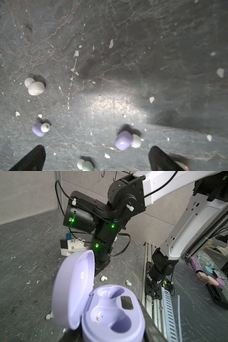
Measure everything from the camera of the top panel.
Looking at this frame, how far are the fingertips from the mint earbud at (87, 168) (cm)? No need to be exact.
Distance is 9 centimeters.
Gripper needs to go left or right to reach the lavender earbud at (125, 140)?
right
Tell me how much farther the gripper must advance to line up with the lavender earbud at (125, 140). (Unit: cm) No need to be exact.
Still 2 centimeters.
